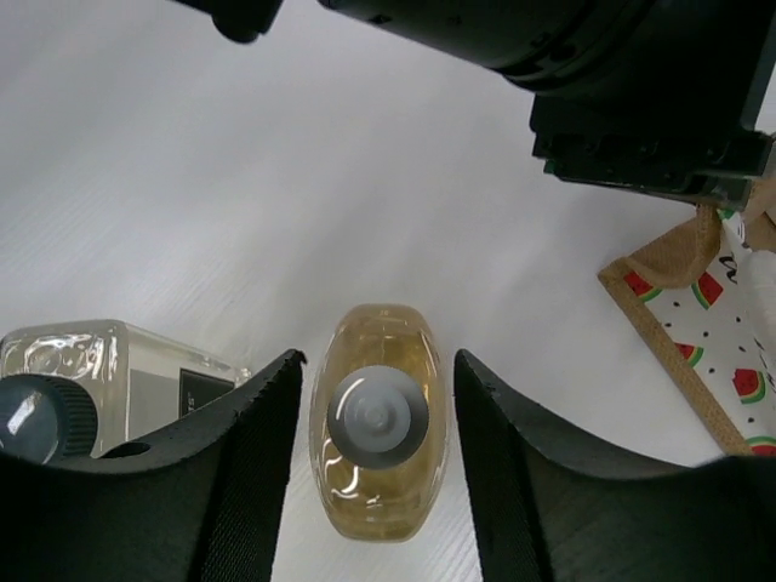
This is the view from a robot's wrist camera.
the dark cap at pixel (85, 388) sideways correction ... 3.6 inches left
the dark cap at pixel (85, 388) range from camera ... 5.8 inches
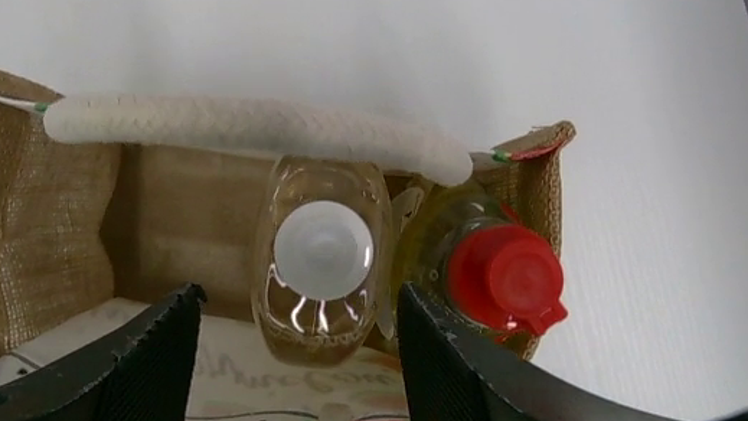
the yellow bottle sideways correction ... 2.1 inches right
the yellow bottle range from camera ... 5.8 inches
